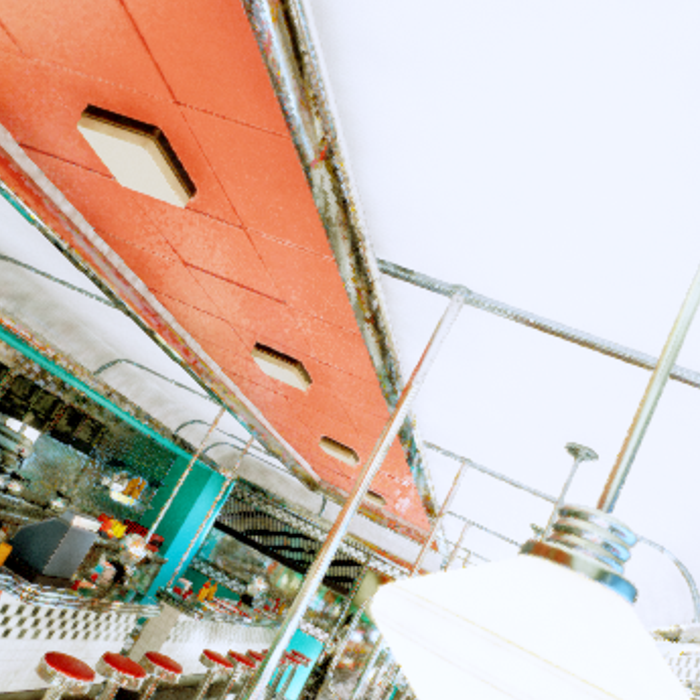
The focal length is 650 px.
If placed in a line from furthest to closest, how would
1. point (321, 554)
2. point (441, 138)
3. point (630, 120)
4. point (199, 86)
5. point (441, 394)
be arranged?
point (441, 394) → point (199, 86) → point (321, 554) → point (441, 138) → point (630, 120)

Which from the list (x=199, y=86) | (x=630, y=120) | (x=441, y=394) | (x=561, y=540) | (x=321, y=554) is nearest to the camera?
(x=561, y=540)

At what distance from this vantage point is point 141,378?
294 inches

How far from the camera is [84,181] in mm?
3251

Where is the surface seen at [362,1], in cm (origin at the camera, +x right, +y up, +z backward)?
(2, 65, -131)

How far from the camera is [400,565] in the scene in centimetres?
921

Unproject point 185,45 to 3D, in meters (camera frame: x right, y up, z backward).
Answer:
(-0.46, 0.83, -1.92)

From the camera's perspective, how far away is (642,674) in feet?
1.95

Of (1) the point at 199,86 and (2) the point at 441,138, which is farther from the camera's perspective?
(1) the point at 199,86

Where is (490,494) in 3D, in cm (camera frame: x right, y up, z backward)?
(96, -101, -436)

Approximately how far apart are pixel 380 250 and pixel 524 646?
1.66 meters

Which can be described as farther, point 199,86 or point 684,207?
point 199,86

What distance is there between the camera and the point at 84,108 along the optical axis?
257 centimetres

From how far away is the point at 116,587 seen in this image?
18.2 ft

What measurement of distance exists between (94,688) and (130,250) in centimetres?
414

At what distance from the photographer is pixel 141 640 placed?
21.6ft

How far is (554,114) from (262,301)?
2.37 metres

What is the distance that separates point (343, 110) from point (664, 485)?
206cm

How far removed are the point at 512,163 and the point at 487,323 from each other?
31.2 inches

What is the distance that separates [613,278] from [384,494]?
20.3 ft

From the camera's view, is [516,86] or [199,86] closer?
[516,86]

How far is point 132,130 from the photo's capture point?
2424 mm

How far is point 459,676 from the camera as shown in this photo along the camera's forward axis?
59cm
